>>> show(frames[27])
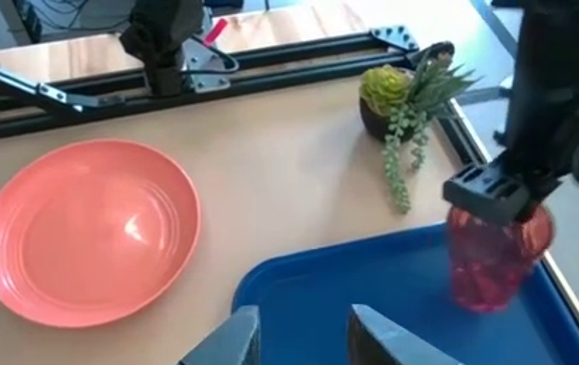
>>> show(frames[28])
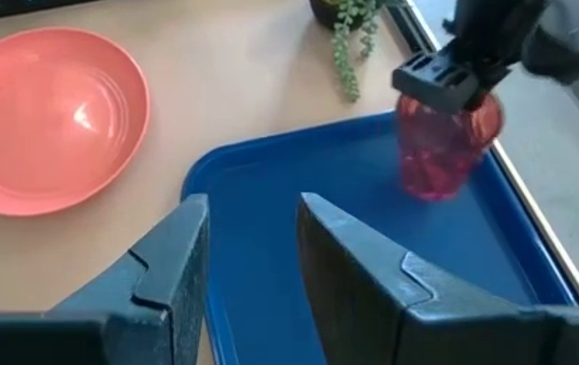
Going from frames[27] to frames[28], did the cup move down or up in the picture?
Up.
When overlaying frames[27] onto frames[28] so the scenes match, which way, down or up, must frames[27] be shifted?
Up.
